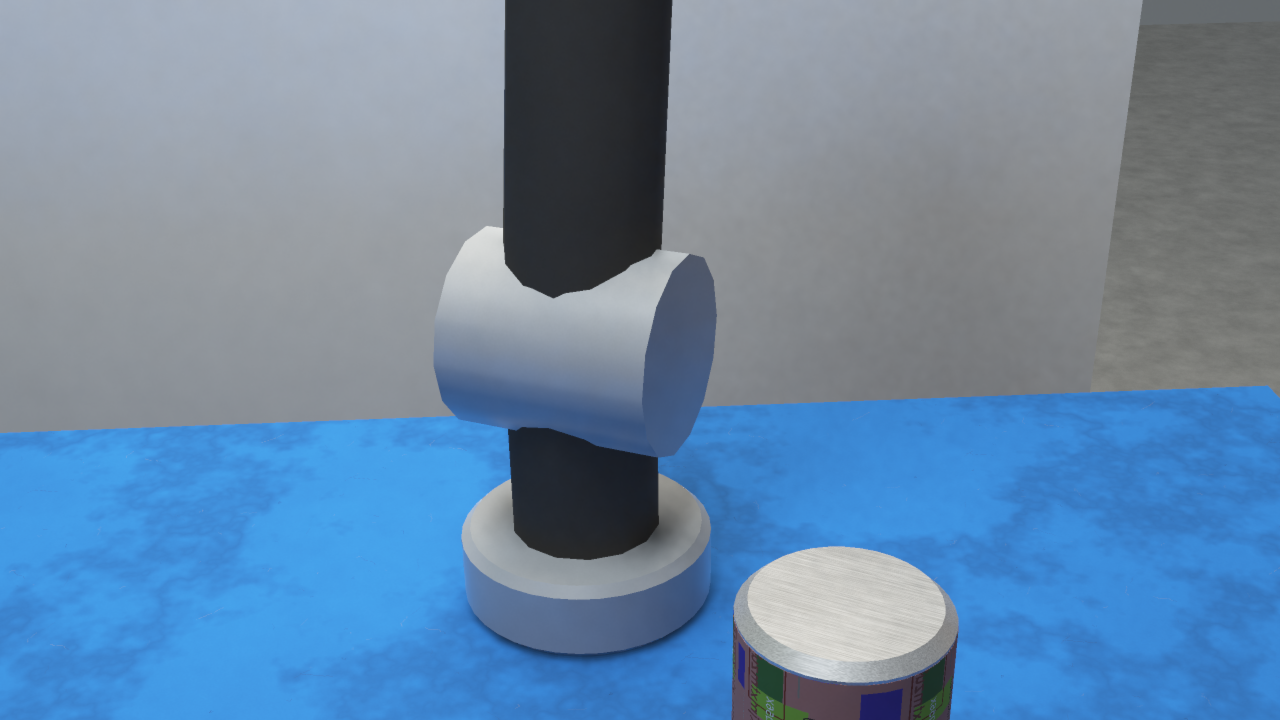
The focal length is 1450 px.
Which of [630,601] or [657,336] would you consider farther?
[630,601]

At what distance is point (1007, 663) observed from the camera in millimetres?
596

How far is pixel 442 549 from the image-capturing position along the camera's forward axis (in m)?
0.679

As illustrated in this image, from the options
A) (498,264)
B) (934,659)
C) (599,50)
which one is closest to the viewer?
(934,659)

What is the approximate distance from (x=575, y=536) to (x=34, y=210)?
0.613m

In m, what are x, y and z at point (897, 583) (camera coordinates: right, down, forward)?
(0.077, 0.067, 0.437)

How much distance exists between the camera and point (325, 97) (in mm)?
1005

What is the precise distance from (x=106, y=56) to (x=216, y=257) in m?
0.157

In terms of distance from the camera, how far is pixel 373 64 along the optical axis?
0.997 meters

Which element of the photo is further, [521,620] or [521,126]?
[521,620]

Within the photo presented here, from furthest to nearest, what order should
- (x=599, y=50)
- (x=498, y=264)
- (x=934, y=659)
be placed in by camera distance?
(x=498, y=264) > (x=599, y=50) > (x=934, y=659)

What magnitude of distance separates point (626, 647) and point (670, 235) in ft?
1.663

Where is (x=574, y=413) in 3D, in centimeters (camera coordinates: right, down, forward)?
(-2.5, 2.1, 56.5)

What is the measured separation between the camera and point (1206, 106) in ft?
13.677

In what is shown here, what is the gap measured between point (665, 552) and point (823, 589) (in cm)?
18.2

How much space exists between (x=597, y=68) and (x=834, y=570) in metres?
0.206

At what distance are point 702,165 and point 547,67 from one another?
51.3 centimetres

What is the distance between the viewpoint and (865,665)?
1.322ft

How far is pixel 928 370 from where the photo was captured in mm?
1122

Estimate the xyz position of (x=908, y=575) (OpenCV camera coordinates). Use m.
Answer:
(0.081, 0.065, 0.441)

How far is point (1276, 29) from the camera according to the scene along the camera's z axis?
16.366 ft

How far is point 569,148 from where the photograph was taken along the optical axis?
54.1 cm
